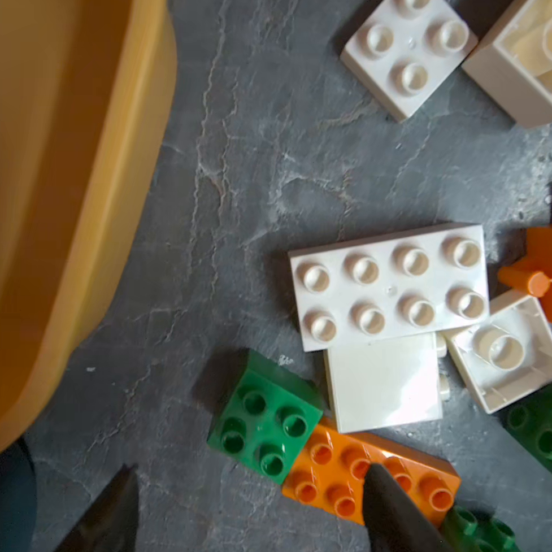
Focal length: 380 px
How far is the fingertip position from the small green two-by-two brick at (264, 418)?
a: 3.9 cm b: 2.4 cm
a: 3.9 cm
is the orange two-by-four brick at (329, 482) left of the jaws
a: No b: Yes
a: No
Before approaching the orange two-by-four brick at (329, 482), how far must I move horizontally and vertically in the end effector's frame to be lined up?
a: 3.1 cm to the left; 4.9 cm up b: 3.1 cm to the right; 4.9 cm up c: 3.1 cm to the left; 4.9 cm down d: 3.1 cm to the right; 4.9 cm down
d: 3.1 cm to the right; 4.9 cm down
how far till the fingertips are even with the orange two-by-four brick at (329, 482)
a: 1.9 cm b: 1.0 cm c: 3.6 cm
c: 3.6 cm
